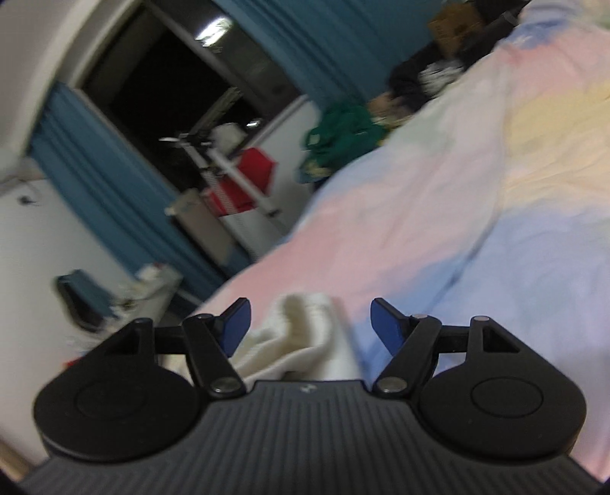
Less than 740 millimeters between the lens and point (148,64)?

No

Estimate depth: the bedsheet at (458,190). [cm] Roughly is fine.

34 centimeters

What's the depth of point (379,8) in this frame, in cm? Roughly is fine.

115 centimeters

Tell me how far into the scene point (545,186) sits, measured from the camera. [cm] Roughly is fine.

23 centimeters

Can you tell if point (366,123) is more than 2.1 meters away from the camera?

No

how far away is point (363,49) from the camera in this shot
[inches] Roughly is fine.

51 inches

